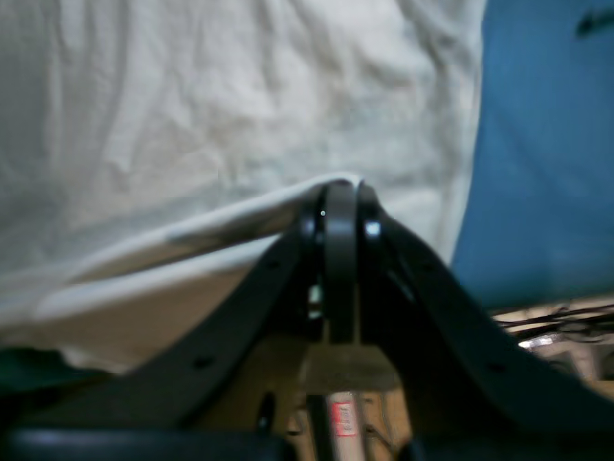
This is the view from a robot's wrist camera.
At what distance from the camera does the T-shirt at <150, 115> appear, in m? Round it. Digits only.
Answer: 0.27
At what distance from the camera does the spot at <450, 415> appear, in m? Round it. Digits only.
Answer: 0.06
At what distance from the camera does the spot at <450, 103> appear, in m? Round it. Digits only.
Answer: 0.17
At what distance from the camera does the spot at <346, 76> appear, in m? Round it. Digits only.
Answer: 0.20
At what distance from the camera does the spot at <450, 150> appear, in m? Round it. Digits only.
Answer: 0.17
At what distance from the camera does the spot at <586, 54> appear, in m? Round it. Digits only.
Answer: 0.15
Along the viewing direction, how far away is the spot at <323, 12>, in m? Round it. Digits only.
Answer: 0.21
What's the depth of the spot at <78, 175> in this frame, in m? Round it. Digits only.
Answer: 0.30
